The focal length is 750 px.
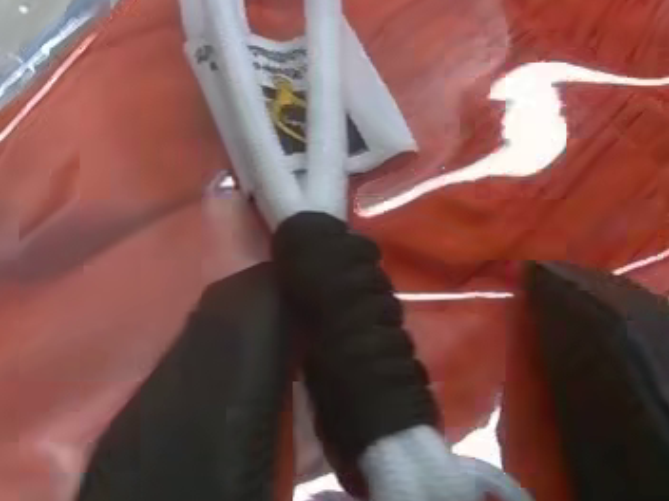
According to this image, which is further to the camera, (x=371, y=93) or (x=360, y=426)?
(x=371, y=93)

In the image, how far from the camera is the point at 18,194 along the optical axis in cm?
10.9

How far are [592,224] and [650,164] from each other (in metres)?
0.01

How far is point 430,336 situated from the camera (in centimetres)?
10.1

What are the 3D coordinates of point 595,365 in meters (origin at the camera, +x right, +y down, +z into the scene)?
(0.027, 0.012, 0.079)

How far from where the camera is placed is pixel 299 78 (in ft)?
0.37

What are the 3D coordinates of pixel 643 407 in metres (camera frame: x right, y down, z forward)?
(0.028, 0.014, 0.068)

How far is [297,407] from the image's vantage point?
0.311ft

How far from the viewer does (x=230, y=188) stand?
112 millimetres

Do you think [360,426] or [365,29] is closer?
[360,426]

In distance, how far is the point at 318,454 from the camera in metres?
0.09

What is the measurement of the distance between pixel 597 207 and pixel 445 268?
0.02 m

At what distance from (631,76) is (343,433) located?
0.08 meters

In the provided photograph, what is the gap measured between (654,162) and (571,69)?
0.02 meters

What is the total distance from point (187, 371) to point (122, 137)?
54 mm

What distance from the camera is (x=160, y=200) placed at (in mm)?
111

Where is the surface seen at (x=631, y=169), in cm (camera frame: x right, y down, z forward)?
(4.4, -1.2, 11.1)

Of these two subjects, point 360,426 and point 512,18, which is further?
point 512,18

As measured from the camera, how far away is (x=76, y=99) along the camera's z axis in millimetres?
117

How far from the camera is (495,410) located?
3.77 inches

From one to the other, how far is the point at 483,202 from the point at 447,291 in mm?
15
